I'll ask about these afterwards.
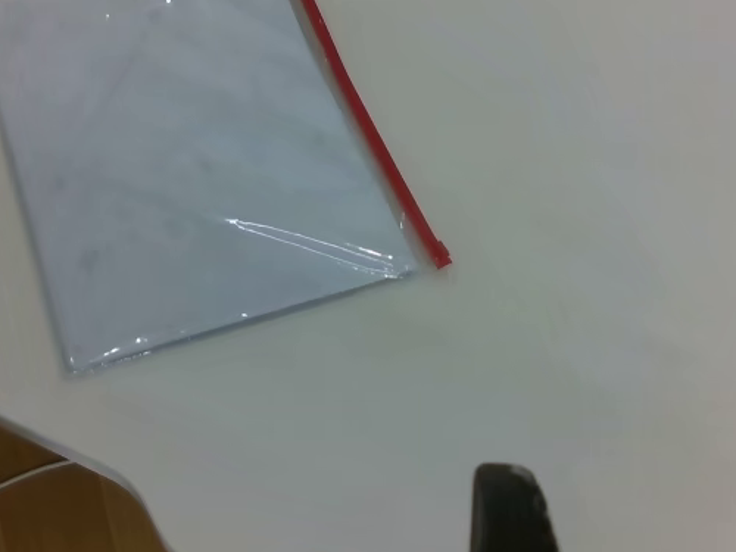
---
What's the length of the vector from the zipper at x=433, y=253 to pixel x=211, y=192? Best guess: 14.5 centimeters.
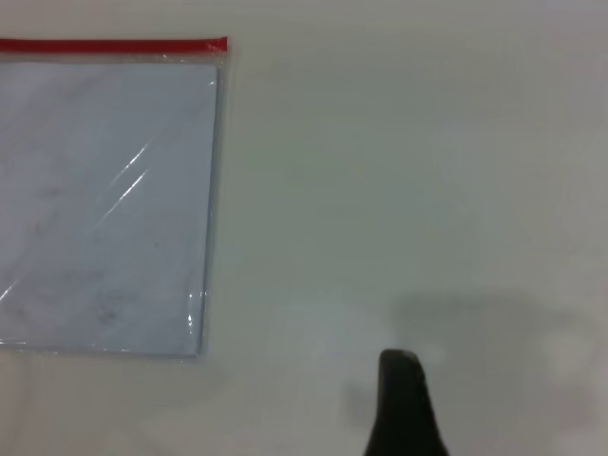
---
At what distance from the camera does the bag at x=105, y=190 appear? Looks like 42.6 centimeters.
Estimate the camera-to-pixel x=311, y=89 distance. Its depth is about 42.8 centimeters.
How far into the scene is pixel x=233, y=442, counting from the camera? The camera is 39.1 centimeters from pixel x=233, y=442.
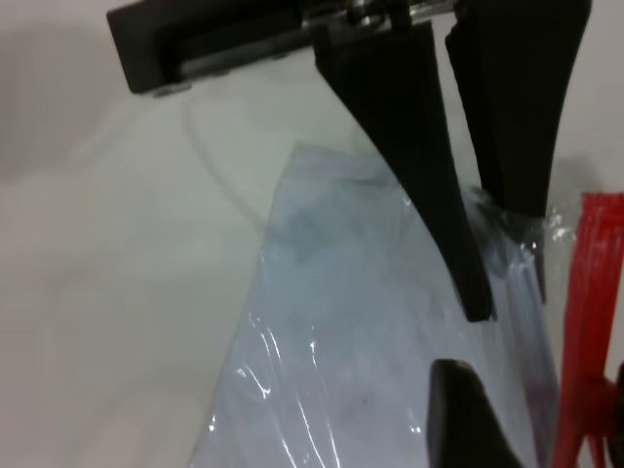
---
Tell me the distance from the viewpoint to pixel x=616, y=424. It's about 12.4 centimeters away.
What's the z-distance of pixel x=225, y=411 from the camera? Approximately 29.1 centimeters.
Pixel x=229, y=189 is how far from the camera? Somewhere near 32.9 centimeters.
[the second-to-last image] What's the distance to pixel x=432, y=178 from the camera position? Maybe 41.0 centimeters.
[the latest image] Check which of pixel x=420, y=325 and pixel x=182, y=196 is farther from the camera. Pixel x=182, y=196, I'd say.
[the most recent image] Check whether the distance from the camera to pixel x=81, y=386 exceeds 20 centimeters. Yes.
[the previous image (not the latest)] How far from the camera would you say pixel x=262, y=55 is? It's about 43.5 centimeters away.
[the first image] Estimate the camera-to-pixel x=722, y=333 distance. 55.4 centimeters.
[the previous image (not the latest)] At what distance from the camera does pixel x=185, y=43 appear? Approximately 44.1 centimeters.
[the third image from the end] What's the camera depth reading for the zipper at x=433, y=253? Maybe 55.9 centimeters.
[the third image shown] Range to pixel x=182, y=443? Somewhere near 29.0 centimeters.
